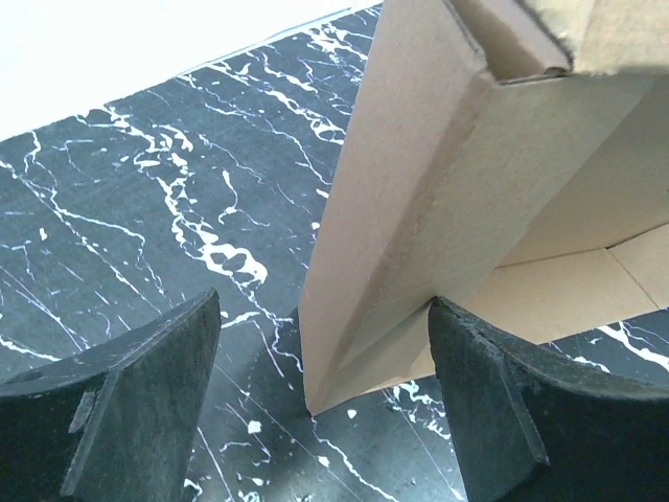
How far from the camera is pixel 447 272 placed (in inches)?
5.14

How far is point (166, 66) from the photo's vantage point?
0.360 m

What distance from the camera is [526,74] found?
74 mm

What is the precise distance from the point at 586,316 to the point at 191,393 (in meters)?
0.264

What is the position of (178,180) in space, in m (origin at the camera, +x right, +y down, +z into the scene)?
(-0.103, -0.051, 0.282)

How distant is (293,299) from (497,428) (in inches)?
6.39

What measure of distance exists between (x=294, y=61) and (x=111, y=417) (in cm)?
40.7

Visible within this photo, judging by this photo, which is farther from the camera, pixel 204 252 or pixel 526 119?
pixel 204 252

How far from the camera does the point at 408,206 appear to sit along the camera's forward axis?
0.097m

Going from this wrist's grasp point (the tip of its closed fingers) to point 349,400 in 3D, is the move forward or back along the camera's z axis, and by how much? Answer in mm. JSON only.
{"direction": "forward", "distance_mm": 61}

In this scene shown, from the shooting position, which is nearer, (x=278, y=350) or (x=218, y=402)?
(x=218, y=402)

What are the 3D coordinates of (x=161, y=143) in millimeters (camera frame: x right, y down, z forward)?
(-122, -81, 301)

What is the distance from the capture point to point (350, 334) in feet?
0.463

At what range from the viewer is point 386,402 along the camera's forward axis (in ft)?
0.699

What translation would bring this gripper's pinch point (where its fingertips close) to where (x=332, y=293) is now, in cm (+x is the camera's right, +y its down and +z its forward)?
(0.4, -0.4, 1.0)

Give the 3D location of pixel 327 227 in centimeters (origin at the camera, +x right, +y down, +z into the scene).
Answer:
(0.0, -1.0, 16.5)

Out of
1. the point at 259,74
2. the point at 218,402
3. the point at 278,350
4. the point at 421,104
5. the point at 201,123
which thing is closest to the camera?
the point at 421,104

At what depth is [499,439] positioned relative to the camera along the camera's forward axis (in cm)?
8.8

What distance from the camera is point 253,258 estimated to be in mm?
253

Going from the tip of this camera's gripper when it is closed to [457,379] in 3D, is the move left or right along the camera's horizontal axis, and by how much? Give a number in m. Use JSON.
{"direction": "right", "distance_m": 0.039}

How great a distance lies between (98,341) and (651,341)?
0.343 metres

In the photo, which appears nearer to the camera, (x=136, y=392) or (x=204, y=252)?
(x=136, y=392)

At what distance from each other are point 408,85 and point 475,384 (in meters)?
0.075

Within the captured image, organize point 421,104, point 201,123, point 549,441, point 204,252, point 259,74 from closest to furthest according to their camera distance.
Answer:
point 549,441 → point 421,104 → point 204,252 → point 201,123 → point 259,74

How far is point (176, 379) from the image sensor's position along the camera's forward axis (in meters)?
0.108

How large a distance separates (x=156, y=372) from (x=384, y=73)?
0.094 meters

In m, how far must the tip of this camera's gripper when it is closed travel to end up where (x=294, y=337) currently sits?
0.083
